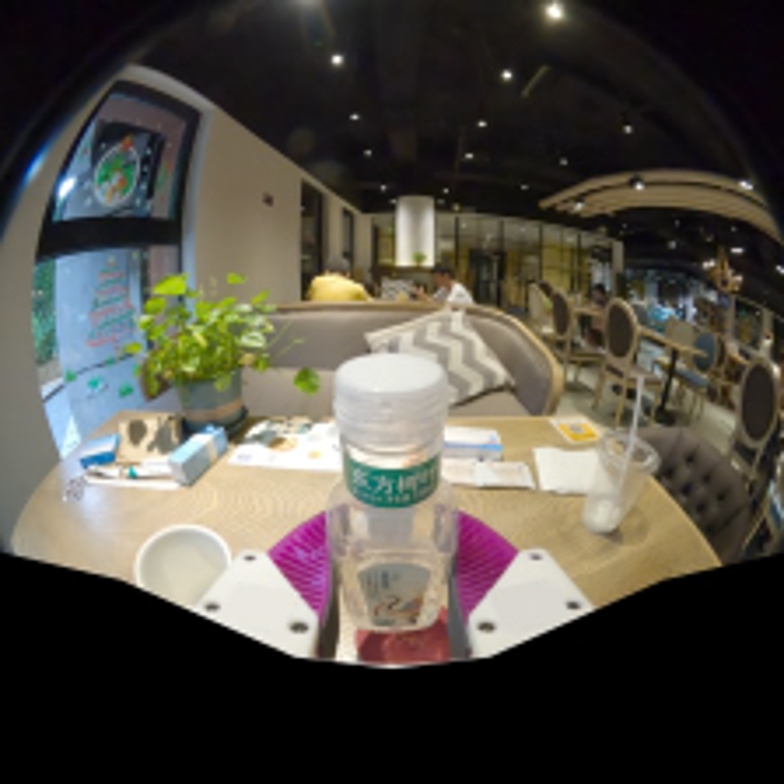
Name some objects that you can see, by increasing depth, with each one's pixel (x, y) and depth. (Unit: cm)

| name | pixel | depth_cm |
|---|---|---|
| white cup | [180, 565] | 16.8 |
| clear plastic cup | [610, 498] | 25.9 |
| blue tissue box | [190, 460] | 36.1 |
| potted green plant | [201, 344] | 40.2 |
| white paper | [561, 470] | 40.5 |
| white paper | [460, 470] | 41.8 |
| white paper | [281, 446] | 47.4 |
| chevron pillow | [453, 341] | 122.0 |
| gray sofa | [323, 337] | 142.9 |
| wooden chair | [621, 365] | 184.4 |
| wooden chair | [565, 348] | 248.9 |

